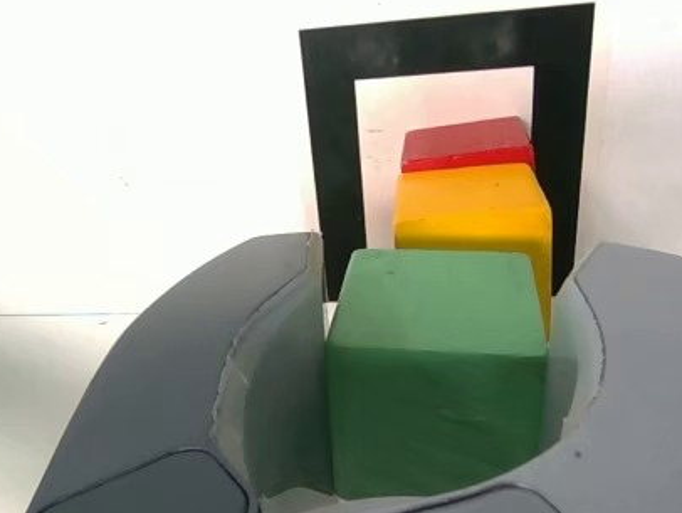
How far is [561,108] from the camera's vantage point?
233 mm

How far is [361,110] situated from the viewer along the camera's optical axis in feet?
0.789

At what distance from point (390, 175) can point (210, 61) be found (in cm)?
7.7

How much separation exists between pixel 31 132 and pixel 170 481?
0.748 ft

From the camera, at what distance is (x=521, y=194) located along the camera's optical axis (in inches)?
7.01

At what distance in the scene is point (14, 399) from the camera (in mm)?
318

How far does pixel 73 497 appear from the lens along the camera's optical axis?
6.9cm

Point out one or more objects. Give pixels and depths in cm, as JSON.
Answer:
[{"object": "green cube", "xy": [432, 367], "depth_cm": 11.5}, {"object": "yellow cube", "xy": [474, 212], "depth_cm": 17.1}]

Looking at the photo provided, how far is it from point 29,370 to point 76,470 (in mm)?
268

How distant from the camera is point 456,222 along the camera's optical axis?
0.171 m

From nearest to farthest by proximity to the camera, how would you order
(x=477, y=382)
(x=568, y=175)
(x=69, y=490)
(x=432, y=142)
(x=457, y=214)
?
(x=69, y=490)
(x=477, y=382)
(x=457, y=214)
(x=432, y=142)
(x=568, y=175)

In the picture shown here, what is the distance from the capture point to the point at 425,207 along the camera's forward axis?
0.583 feet

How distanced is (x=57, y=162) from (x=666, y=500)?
0.840ft

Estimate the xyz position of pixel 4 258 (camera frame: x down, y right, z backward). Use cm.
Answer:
(0.1, -14.9, -28.4)

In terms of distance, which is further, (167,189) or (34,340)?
(34,340)

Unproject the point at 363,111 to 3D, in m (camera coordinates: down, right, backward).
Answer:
(-0.052, 0.008, -0.241)

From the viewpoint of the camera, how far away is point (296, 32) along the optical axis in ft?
0.762
